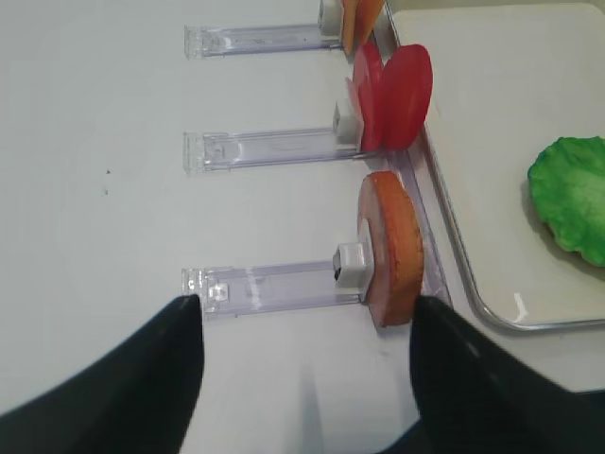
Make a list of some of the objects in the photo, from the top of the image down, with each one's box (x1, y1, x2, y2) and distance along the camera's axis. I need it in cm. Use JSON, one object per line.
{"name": "white tray", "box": [392, 0, 605, 330], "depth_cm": 43.6}
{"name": "clear plastic rail", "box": [184, 24, 341, 60], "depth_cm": 46.0}
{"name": "red toy tomato slice", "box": [353, 43, 386, 151], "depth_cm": 33.9}
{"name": "red toy tomato slice", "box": [381, 44, 433, 150], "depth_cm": 32.7}
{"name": "clear plastic rail", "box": [183, 128, 365, 174], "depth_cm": 39.2}
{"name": "green toy lettuce", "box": [527, 137, 605, 267], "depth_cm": 36.0}
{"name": "brown toy patty", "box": [358, 171, 424, 326], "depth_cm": 25.0}
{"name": "clear plastic rail", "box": [182, 261, 360, 320], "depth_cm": 32.9}

